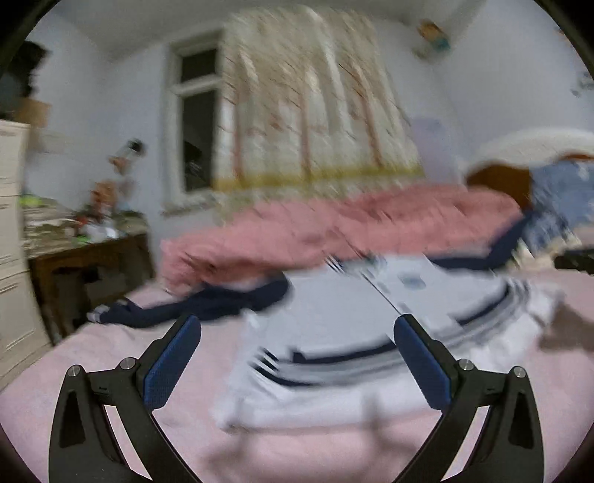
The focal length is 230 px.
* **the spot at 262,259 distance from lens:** 67.7 cm
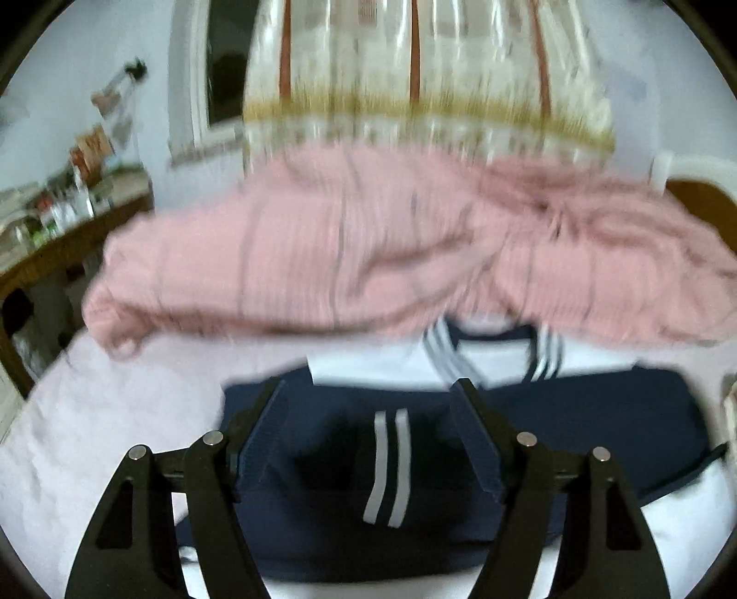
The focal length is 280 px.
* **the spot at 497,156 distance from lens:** 72.8 cm
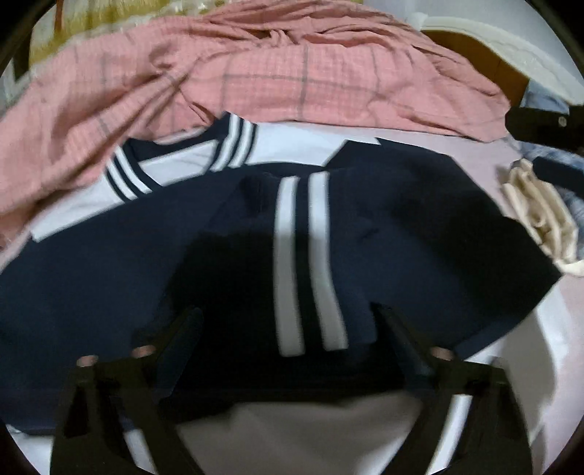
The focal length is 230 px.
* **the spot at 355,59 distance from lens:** 25.0 cm
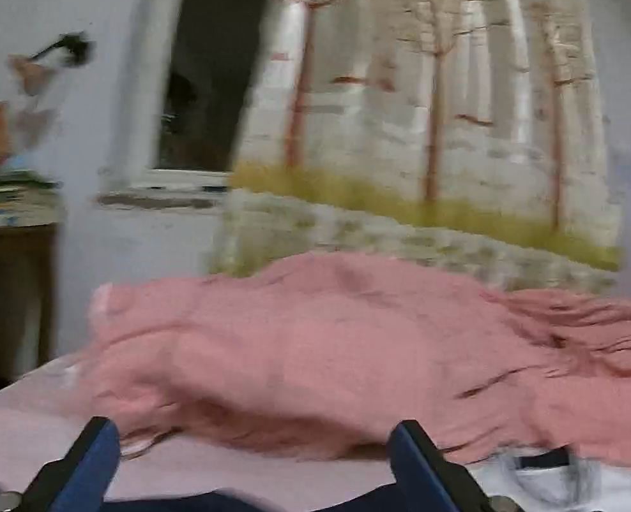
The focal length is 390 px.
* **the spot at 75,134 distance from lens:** 108.1 cm
